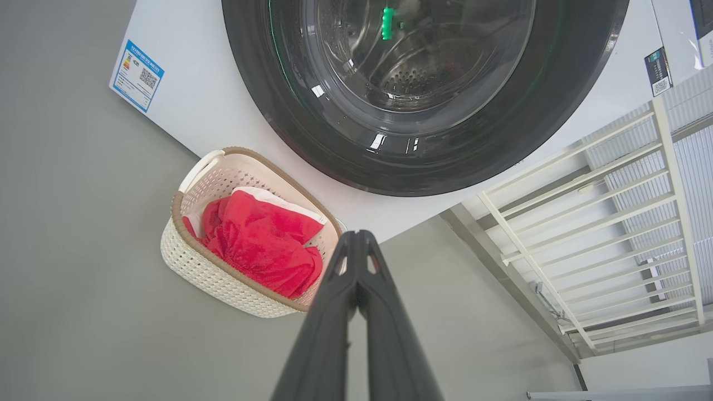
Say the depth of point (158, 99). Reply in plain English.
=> Its depth is about 47.7cm.
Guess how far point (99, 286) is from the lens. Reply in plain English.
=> 35.0cm from the camera.
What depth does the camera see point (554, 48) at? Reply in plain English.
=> I'd say 34.2cm.
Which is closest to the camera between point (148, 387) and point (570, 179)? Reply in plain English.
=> Point (148, 387), I think.
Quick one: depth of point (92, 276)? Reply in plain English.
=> The depth is 34.9cm.
